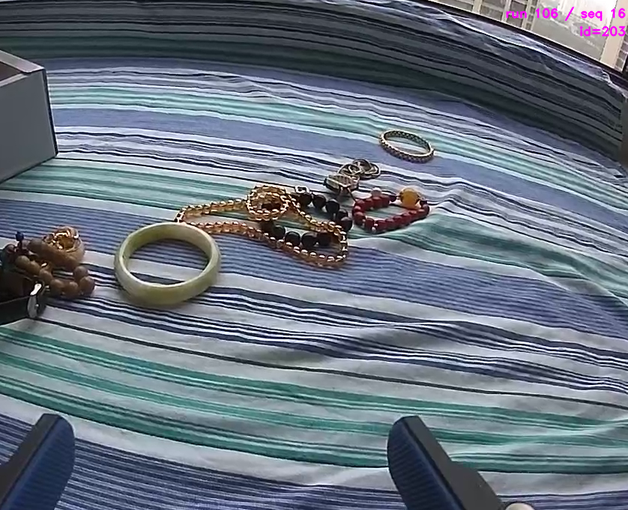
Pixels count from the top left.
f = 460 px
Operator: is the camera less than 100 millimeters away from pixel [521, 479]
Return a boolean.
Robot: False
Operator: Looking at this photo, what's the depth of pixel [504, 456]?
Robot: The camera is separated from pixel [504, 456] by 247 millimeters.
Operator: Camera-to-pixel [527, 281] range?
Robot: The camera sees pixel [527, 281] at a depth of 381 millimeters.
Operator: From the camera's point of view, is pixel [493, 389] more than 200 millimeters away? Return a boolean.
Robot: True
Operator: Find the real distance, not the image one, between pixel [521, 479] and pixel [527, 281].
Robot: The distance separating pixel [521, 479] and pixel [527, 281] is roughly 191 millimeters.
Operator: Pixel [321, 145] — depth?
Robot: The camera sees pixel [321, 145] at a depth of 494 millimeters.
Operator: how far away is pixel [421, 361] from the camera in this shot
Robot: The distance from the camera to pixel [421, 361] is 295 millimeters.
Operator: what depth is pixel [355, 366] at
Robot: Pixel [355, 366] has a depth from the camera of 284 millimeters.
